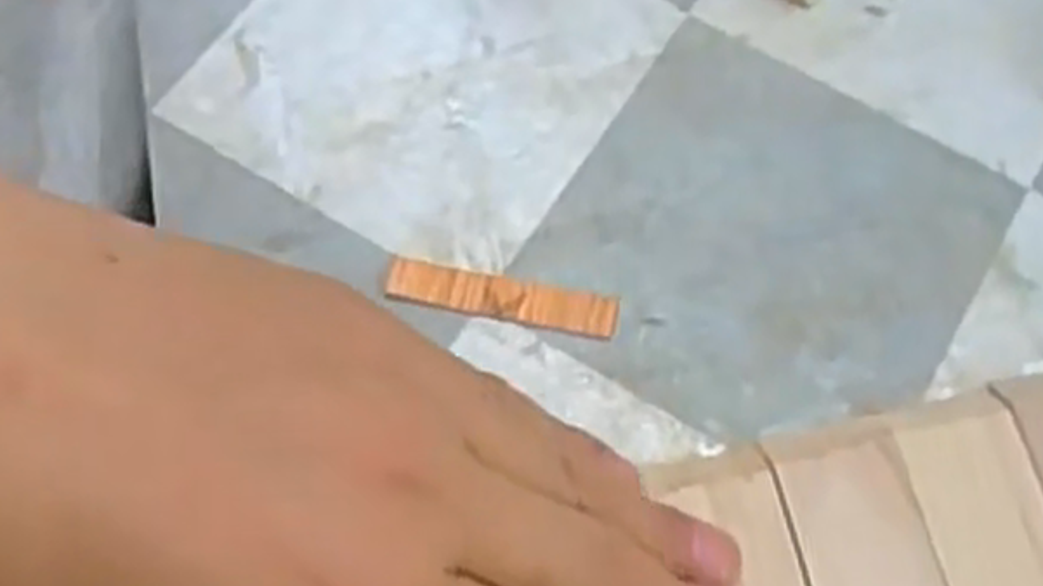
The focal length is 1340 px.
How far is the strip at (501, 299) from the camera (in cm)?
33.3
